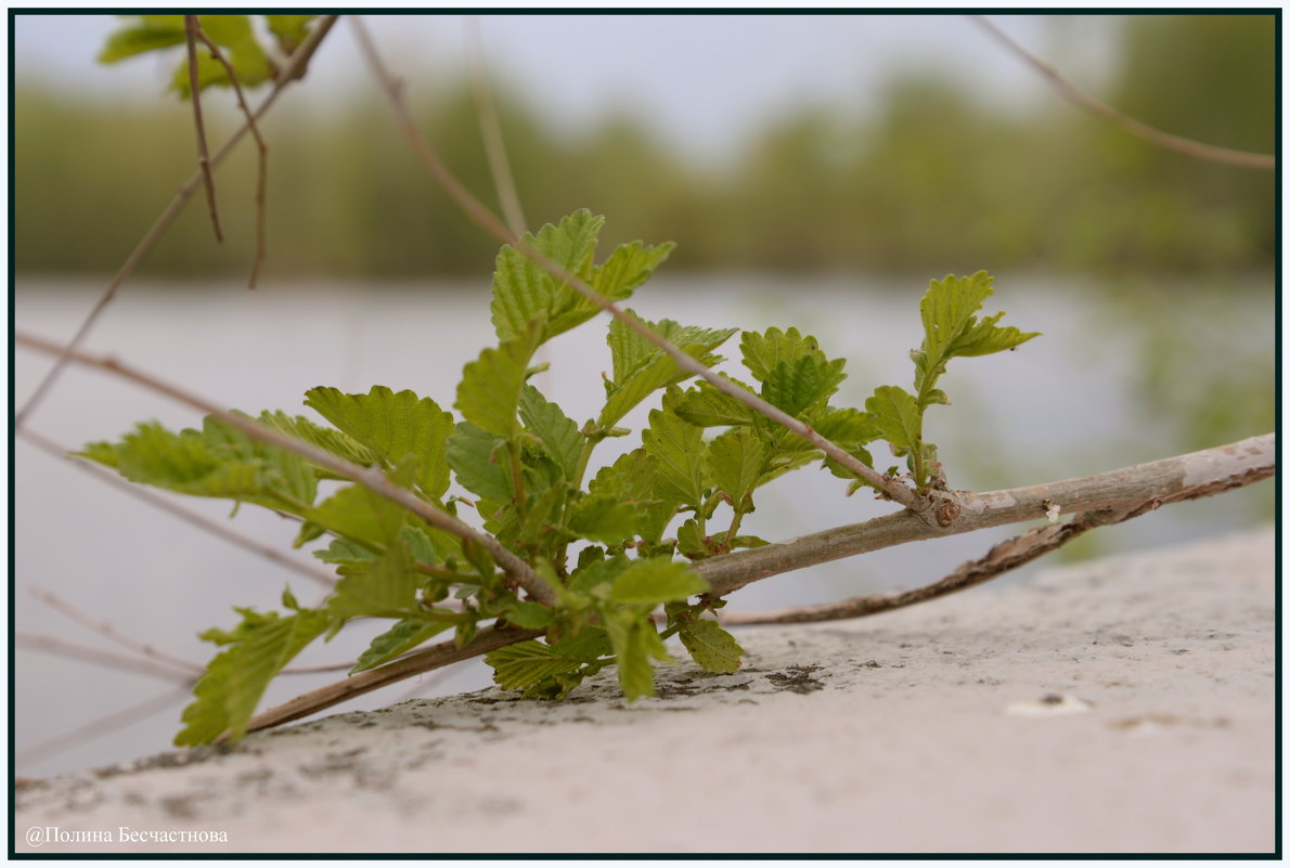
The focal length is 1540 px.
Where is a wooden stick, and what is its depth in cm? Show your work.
Position in the image: (813, 551)
Edge pixels: (248, 729), (1269, 458)
Apparent size = √((1269 − 248)² + (729 − 458)²) = 1056 px
Physical size ≈ 25.0 cm
Depth = focal length × physical size ÷ apparent size = 1540 × 25.0 ÷ 1056 = 36.5 cm
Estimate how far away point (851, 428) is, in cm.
34.6
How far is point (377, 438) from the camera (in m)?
0.34
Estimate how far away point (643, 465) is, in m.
0.34
